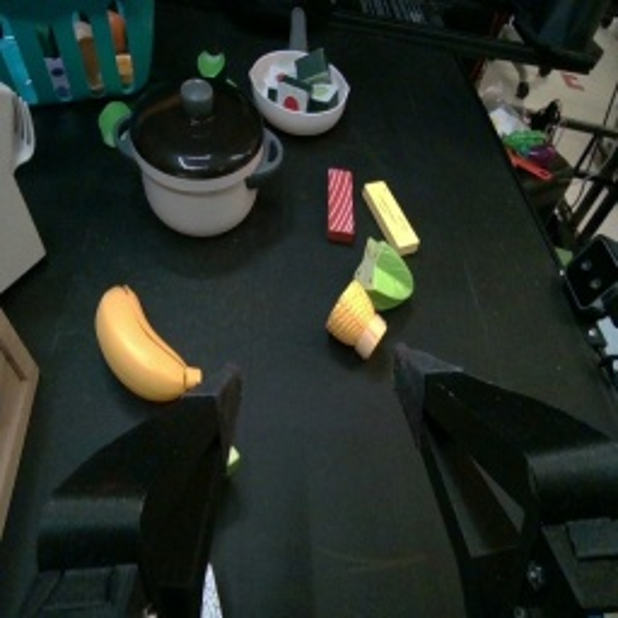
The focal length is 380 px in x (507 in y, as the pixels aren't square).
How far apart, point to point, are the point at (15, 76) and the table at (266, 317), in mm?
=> 339
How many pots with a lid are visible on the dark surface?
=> One pot.
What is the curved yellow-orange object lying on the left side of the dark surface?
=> It is a toy banana.
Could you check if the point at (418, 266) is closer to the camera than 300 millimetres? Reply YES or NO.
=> NO.
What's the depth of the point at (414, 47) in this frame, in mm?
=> 601
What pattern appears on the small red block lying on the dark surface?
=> The red block has white diagonal stripes.
